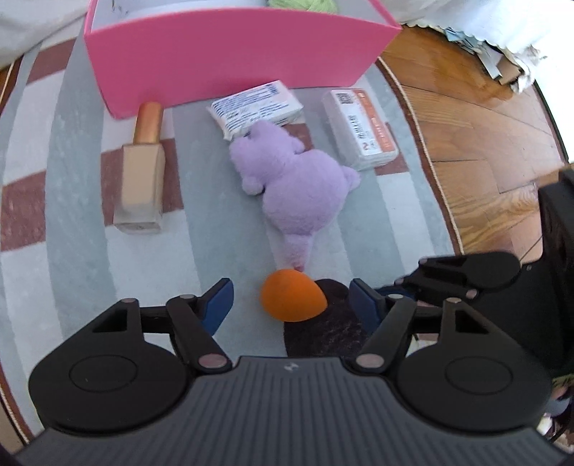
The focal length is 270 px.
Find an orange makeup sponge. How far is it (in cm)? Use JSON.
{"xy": [291, 296], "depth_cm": 18.7}
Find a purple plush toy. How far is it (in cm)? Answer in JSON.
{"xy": [297, 182], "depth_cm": 20.6}
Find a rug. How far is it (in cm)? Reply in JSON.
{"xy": [245, 322], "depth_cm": 20.2}
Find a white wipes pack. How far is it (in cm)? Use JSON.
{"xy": [257, 107], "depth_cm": 22.6}
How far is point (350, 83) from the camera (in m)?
0.297
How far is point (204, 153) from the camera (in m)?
0.225
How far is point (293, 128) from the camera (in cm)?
26.1
